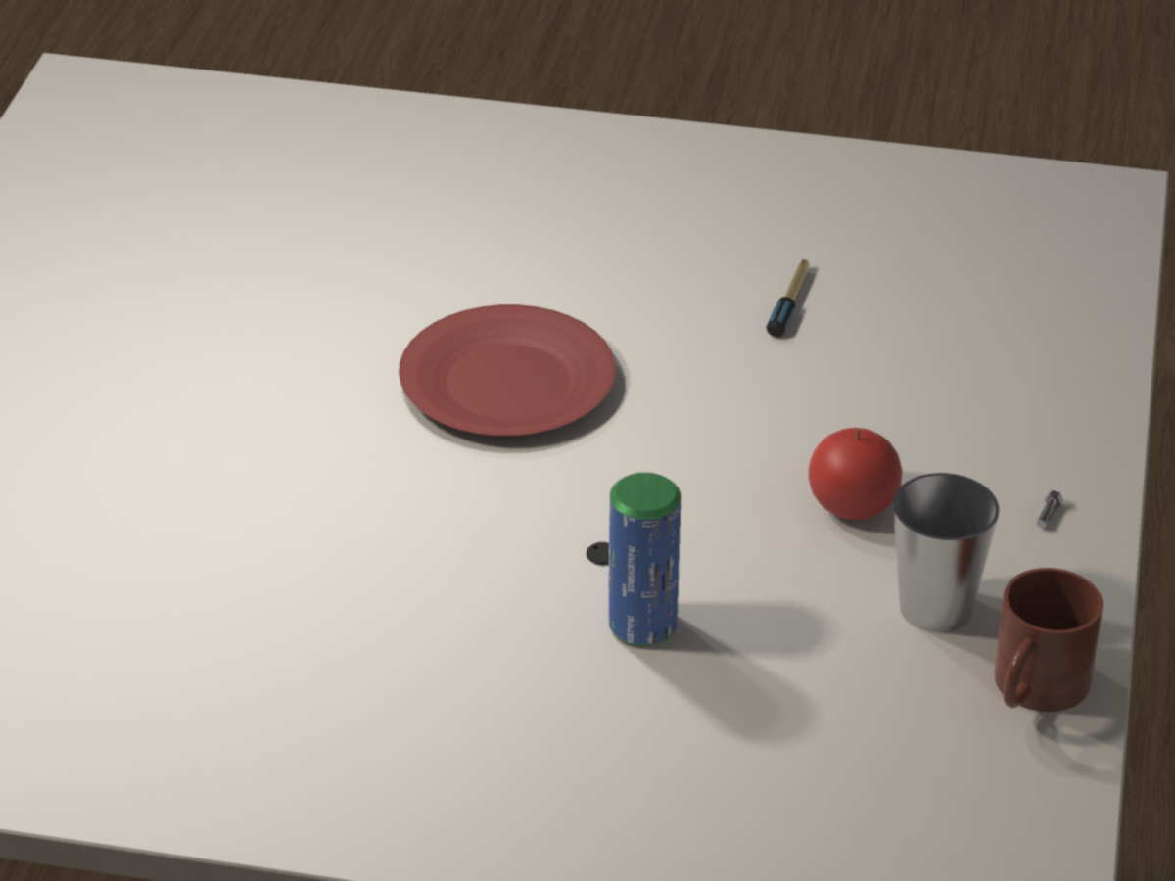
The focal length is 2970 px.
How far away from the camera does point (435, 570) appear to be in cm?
233.4

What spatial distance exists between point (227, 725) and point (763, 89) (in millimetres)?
2358

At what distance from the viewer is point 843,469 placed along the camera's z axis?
2340 mm

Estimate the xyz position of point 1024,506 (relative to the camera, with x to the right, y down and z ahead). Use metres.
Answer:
(0.353, 0.053, 2.397)

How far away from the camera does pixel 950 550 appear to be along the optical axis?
7.258 feet

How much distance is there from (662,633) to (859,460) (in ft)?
0.72

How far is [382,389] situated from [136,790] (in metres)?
0.50

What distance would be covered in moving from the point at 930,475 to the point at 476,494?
1.245 feet

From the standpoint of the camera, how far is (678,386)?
252.1cm

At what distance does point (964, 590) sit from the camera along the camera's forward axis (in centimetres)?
225.0

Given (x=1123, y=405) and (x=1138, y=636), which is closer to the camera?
(x=1123, y=405)

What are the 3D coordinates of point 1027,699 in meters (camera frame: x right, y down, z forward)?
(0.327, 0.192, 2.207)

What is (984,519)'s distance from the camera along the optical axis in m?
2.26

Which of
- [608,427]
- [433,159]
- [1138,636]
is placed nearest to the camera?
[608,427]

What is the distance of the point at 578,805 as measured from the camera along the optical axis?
213.3cm

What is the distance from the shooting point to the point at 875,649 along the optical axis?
2.26 meters

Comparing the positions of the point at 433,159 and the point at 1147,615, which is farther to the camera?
the point at 1147,615
